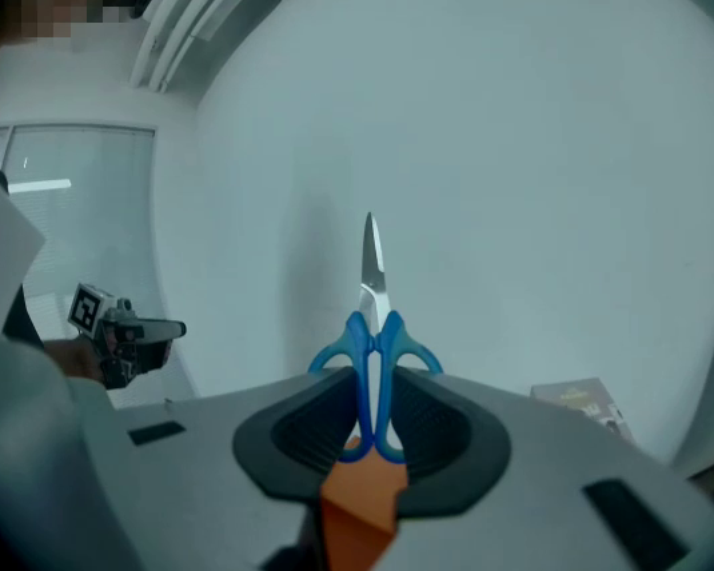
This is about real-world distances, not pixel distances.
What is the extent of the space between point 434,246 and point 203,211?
4.164ft

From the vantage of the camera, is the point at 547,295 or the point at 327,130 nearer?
the point at 547,295

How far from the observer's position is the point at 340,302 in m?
0.580

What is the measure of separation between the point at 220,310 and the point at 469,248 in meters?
1.313

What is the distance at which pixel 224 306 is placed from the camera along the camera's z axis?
1.071 meters

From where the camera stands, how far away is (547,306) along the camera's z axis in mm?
298

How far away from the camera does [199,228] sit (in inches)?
40.89

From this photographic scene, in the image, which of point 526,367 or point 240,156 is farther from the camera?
point 240,156

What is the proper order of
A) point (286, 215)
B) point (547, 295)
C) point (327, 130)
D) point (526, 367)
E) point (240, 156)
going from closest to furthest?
point (547, 295), point (526, 367), point (327, 130), point (286, 215), point (240, 156)

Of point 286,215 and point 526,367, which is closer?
point 526,367

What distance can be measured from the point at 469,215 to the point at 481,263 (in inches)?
3.92

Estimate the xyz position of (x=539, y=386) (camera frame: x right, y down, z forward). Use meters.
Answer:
(0.402, 0.238, 0.327)

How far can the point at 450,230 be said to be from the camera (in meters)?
0.373

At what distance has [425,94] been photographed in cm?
31.6

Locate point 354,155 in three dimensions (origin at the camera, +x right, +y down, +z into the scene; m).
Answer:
(-0.012, -0.325, 0.447)

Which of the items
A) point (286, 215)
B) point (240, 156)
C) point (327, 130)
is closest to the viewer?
point (327, 130)

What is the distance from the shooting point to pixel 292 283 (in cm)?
67.8

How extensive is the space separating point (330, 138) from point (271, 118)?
336 millimetres

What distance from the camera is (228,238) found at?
0.880m

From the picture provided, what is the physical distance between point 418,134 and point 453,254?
0.899 feet

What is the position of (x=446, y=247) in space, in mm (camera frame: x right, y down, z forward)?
(185, -78, 386)

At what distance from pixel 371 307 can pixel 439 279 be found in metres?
0.328

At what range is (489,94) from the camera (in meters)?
0.249
